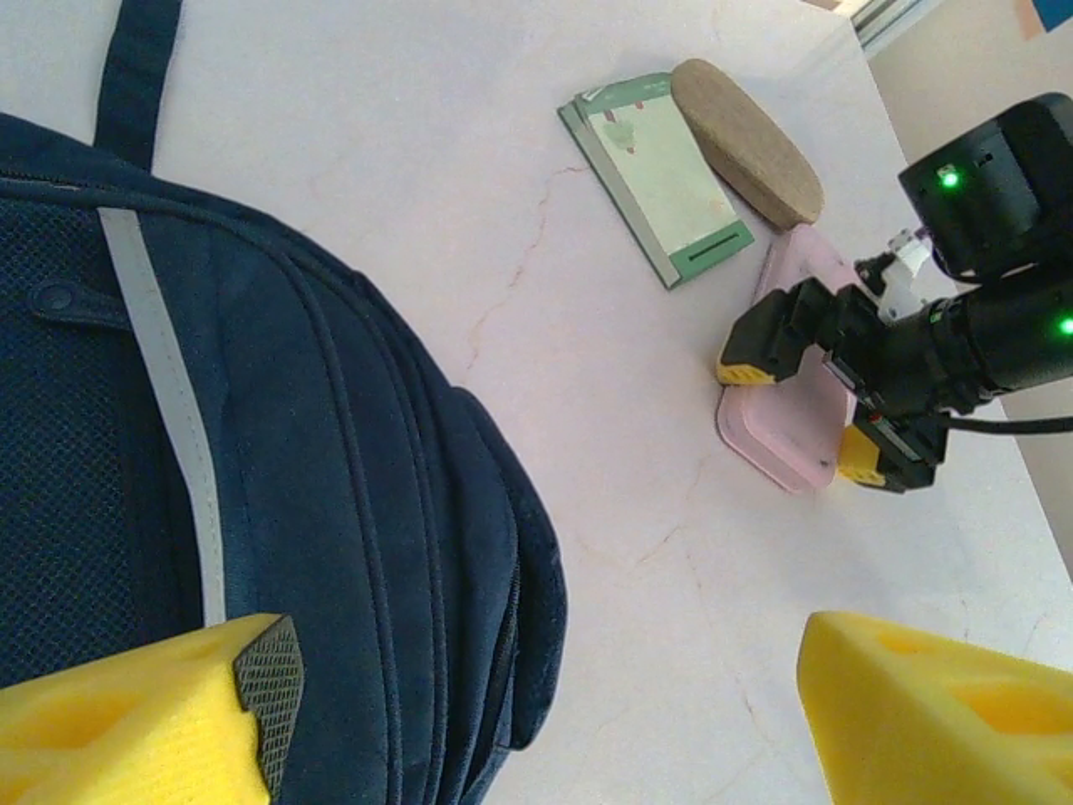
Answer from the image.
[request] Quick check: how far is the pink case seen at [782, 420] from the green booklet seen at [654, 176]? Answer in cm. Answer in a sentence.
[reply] The distance of the pink case seen at [782, 420] from the green booklet seen at [654, 176] is about 18.5 cm.
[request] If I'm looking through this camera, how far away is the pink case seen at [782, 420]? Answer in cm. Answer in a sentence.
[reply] From the viewpoint of this photo, the pink case seen at [782, 420] is 42.8 cm away.
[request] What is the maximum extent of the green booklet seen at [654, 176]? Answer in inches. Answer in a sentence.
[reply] At full length, the green booklet seen at [654, 176] measures close to 5.6 in.
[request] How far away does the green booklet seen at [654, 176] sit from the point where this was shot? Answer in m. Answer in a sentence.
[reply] Measured from the camera, the green booklet seen at [654, 176] is 0.451 m away.
